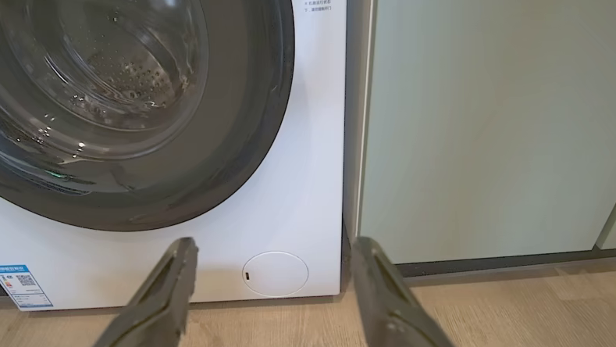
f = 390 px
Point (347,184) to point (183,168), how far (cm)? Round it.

A string stretched from point (347,184) to point (183,168) would measure 24 centimeters.

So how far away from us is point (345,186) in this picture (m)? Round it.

Relative to the camera, point (345,186) sits at a depth of 0.60 meters.

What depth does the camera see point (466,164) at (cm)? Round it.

From where the picture was taken, point (466,164) is about 59 centimeters away.

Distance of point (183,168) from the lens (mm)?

Relative to the camera, point (183,168) sits at a depth of 492 millimeters.

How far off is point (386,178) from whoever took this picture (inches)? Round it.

From the viewpoint of this photo, point (386,178) is 23 inches away.

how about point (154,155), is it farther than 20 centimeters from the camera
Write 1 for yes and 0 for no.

1

